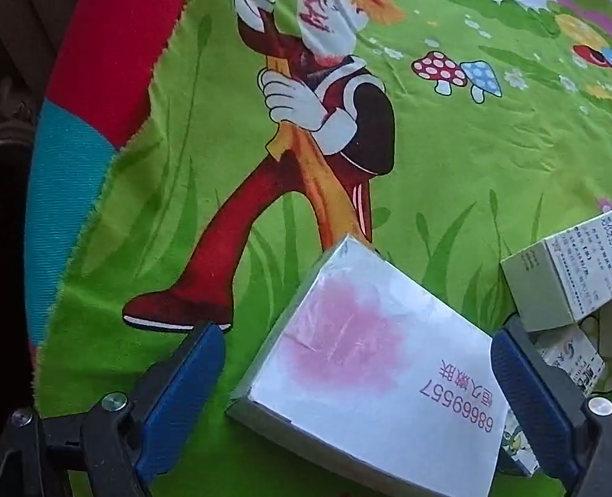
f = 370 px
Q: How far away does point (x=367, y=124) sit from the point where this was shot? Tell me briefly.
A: Point (x=367, y=124) has a depth from the camera of 7 inches.
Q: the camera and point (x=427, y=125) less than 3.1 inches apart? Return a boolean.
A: false
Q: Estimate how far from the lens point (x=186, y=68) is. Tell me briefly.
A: Point (x=186, y=68) is at a depth of 5 inches.
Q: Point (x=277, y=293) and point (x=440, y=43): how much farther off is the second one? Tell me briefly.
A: The depth of point (x=440, y=43) exceeds that of point (x=277, y=293) by 3 inches.
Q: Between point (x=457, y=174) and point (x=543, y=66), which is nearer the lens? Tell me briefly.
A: Between point (x=543, y=66) and point (x=457, y=174), the one closer to the camera is point (x=457, y=174).
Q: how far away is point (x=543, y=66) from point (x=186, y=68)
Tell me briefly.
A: In the real scene, point (x=186, y=68) and point (x=543, y=66) are separated by 10 inches, point to point.
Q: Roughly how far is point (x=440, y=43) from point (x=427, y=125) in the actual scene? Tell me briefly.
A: The segment joining point (x=440, y=43) and point (x=427, y=125) has a length of 3 inches.
